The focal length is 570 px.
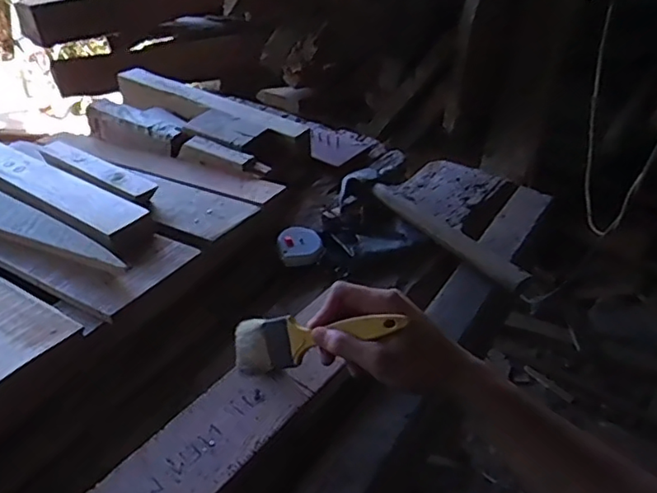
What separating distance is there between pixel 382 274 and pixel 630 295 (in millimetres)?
1156

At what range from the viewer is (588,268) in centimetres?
159.8

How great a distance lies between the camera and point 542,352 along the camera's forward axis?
1460mm

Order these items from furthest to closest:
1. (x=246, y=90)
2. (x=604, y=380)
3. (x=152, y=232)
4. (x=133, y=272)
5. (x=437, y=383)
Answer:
(x=246, y=90), (x=604, y=380), (x=152, y=232), (x=133, y=272), (x=437, y=383)

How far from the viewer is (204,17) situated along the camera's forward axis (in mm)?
1844

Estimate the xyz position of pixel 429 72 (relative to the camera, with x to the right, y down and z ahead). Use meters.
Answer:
(0.261, -0.448, 1.484)

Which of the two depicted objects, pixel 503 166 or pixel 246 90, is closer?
pixel 503 166

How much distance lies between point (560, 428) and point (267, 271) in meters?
0.347

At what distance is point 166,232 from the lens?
652mm

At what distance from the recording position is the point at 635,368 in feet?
4.661

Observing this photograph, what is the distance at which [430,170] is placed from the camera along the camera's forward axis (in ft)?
2.885

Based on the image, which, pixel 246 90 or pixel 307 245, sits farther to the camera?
pixel 246 90

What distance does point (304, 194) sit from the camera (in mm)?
831

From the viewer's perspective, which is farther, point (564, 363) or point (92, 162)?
point (564, 363)

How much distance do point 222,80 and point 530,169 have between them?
1116 mm

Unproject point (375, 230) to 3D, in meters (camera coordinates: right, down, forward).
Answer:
(0.060, -0.021, 0.734)

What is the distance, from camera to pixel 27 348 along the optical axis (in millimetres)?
490

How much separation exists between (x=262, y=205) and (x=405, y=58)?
0.930 m

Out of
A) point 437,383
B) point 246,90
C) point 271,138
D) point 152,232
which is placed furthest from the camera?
point 246,90

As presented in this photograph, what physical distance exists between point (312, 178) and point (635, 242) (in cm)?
115.0

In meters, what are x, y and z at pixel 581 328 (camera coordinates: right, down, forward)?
(0.646, 0.210, 1.489)

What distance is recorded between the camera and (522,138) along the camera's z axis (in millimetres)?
1509

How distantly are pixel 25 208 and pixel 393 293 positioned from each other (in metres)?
0.445
